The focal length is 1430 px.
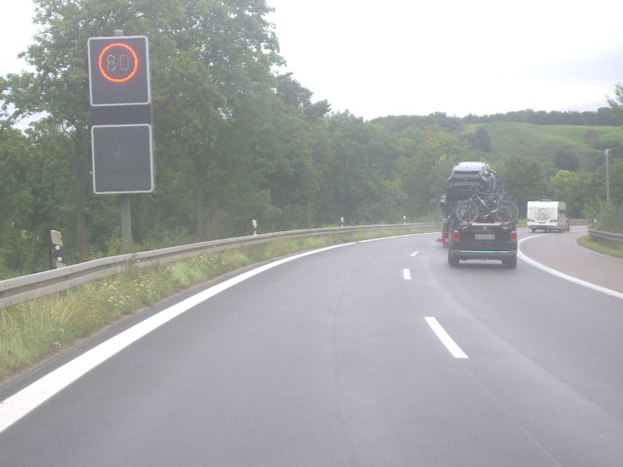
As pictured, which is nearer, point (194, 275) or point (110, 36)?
point (194, 275)

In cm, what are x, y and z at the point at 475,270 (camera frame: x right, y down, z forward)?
(448, 102, 3924)

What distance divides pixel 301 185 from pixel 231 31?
15.3 metres

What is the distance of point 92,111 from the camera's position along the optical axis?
124 feet

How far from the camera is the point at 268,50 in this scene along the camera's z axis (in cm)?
6716

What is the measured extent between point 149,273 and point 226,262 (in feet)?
25.9

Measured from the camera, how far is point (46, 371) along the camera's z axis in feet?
44.3

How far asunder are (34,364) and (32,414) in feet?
9.77

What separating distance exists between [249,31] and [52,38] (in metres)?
28.3

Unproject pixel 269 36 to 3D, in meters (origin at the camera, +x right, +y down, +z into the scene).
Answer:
(-2.01, -9.26, 67.91)

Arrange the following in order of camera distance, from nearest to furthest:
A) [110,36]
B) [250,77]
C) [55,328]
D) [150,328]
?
[55,328] → [150,328] → [110,36] → [250,77]

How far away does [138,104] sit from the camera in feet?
109

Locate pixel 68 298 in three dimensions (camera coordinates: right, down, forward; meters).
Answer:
(-3.17, 0.84, 18.66)

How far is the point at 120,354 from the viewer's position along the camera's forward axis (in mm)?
15199

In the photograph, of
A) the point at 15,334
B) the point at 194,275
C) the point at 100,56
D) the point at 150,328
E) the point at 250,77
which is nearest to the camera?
the point at 15,334

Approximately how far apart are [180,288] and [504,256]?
1589cm

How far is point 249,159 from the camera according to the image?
67.5m

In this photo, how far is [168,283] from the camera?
24312 mm

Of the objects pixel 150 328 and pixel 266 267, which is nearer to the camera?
pixel 150 328

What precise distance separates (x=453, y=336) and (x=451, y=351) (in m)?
2.22

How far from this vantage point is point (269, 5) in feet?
221

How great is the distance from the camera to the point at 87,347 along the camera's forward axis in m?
15.8

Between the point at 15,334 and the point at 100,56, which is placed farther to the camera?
the point at 100,56
